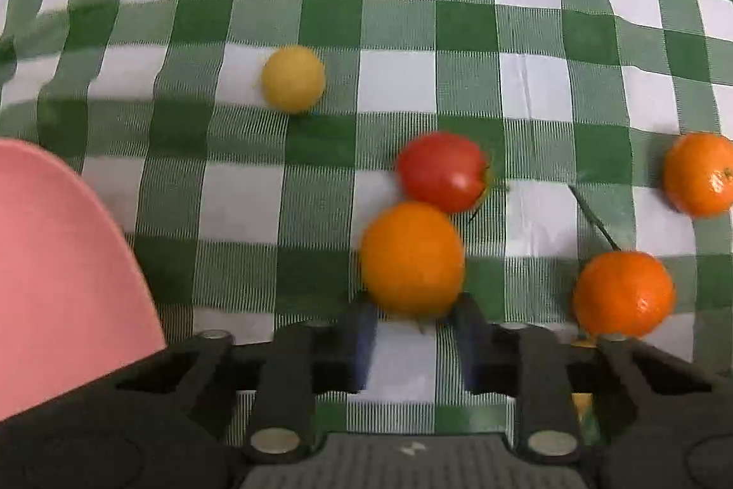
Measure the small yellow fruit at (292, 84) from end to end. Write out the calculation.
Actual size ≈ 2.9 cm
Opposite edges: (292, 45), (292, 115)
Size in the image = 115 − 45 = 70 px
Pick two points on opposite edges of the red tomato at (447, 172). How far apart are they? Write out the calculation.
Actual size ≈ 3.5 cm
Opposite edges: (398, 154), (487, 187)
Size in the image = √((487 − 398)² + (187 − 154)²) = 95 px
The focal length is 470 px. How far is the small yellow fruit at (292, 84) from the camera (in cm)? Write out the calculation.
Depth = focal length × actual size / size in the image = 470 × 2.9 / 70 = 19.5 cm
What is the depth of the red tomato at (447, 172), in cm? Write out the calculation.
Depth = focal length × actual size / size in the image = 470 × 3.5 / 95 = 17.3 cm
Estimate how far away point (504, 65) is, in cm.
20.4
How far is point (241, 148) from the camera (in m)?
0.18
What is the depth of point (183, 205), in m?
0.18
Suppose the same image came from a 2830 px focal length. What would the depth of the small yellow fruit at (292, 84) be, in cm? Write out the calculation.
Depth = focal length × actual size / size in the image = 2830 × 2.9 / 70 = 117.2 cm
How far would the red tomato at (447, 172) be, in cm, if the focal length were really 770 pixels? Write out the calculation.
Depth = focal length × actual size / size in the image = 770 × 3.5 / 95 = 28.4 cm
